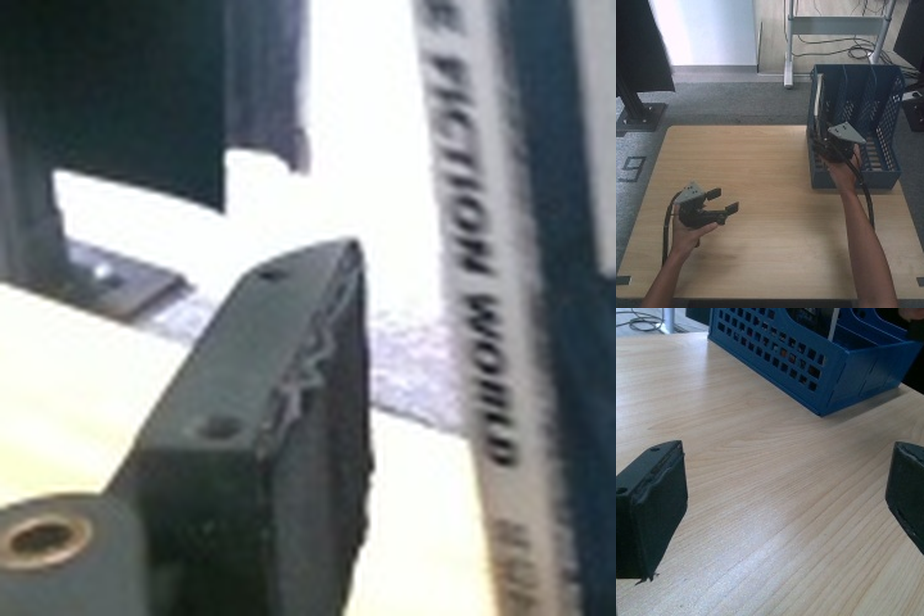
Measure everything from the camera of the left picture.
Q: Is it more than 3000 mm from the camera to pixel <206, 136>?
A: no
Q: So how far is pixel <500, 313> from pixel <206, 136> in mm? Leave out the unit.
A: 1461
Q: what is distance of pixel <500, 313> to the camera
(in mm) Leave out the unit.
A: 75
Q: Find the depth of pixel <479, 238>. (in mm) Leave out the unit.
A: 65
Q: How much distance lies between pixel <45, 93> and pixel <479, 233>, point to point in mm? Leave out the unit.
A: 1569
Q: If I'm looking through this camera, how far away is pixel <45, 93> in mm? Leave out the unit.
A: 1574
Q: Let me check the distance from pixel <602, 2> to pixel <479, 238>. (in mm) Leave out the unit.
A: 22
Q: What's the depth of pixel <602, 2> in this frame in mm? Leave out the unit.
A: 76
